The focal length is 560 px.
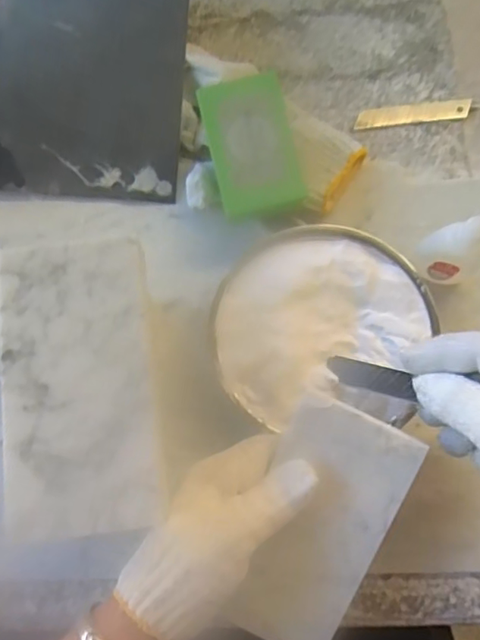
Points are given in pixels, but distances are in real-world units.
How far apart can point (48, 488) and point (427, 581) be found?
265mm

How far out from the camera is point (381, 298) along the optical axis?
37.8cm

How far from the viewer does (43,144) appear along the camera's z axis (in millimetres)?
425

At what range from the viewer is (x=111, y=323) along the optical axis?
297 millimetres

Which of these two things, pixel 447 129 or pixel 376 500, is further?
pixel 447 129

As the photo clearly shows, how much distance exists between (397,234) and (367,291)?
7.0 cm

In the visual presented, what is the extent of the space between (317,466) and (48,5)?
39.8 cm

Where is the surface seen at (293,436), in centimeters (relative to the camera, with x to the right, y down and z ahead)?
(3.2, 6.8, 32.7)

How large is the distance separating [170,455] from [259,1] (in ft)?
1.286

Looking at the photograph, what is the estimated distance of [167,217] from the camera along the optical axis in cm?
43.3

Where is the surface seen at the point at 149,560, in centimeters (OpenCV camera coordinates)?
(-5.0, 13.2, 30.3)

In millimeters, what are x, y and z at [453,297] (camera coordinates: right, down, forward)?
(158, -17, 414)

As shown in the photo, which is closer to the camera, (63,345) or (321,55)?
(63,345)

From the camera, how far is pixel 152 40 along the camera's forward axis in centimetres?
42.8

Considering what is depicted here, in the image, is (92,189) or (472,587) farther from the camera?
(92,189)

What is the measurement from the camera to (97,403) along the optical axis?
0.286 m

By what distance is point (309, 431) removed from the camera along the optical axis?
32.5cm

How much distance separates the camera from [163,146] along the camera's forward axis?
1.406ft

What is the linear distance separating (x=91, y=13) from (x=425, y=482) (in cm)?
42.7

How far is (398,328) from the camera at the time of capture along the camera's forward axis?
373 mm

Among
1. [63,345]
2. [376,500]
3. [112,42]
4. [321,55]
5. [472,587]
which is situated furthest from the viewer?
[321,55]

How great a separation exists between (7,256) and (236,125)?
0.182 meters

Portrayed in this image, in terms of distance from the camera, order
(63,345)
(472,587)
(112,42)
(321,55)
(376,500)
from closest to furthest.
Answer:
(63,345), (376,500), (472,587), (112,42), (321,55)
